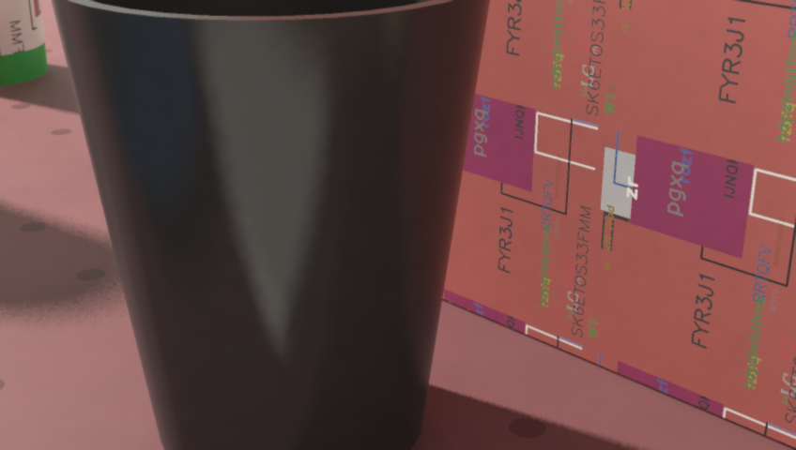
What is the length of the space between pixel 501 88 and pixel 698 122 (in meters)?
0.06

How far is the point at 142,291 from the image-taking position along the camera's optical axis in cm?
23.5

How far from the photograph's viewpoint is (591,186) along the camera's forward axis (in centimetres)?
28.6

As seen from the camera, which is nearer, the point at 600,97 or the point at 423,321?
the point at 423,321

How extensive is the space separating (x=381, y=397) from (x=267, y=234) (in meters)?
0.05

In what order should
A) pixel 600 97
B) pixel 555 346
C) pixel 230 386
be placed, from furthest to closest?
pixel 555 346 > pixel 600 97 > pixel 230 386

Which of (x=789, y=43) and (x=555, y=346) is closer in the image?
(x=789, y=43)

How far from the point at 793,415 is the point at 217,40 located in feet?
0.52

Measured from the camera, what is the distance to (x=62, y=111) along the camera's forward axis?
0.52 meters

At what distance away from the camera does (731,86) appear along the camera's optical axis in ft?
0.82

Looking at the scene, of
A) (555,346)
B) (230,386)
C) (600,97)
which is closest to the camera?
(230,386)

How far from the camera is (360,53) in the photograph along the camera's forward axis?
20.2 centimetres

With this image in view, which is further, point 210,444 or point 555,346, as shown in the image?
point 555,346

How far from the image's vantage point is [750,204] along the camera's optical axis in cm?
25.5

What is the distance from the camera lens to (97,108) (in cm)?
21.8

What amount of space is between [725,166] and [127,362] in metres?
0.16

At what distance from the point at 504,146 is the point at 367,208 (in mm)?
93

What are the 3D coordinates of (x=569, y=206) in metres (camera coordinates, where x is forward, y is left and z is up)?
(0.293, -0.044, 0.005)

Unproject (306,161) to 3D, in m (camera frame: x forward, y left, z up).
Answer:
(0.209, 0.017, 0.012)

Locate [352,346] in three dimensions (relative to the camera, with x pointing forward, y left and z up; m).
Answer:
(0.233, 0.009, -0.025)

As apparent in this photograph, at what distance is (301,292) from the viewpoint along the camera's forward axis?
22.2 cm

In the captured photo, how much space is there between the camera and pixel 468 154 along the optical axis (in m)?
0.31

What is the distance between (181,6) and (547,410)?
0.434 ft
